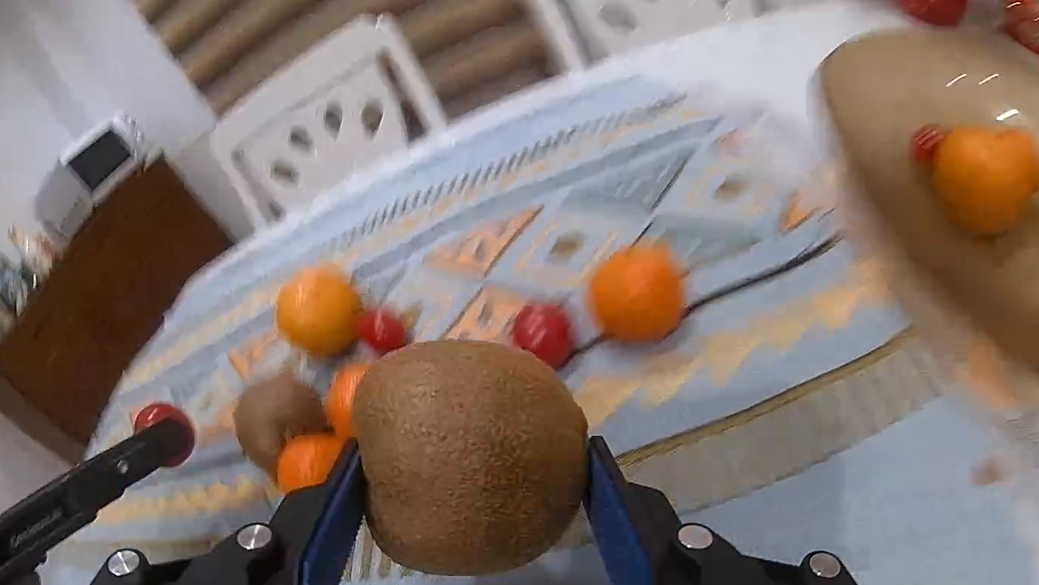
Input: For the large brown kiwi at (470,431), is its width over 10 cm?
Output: No
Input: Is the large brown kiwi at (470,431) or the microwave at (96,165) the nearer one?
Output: The large brown kiwi
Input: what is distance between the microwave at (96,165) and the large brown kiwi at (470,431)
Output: 185.2 cm
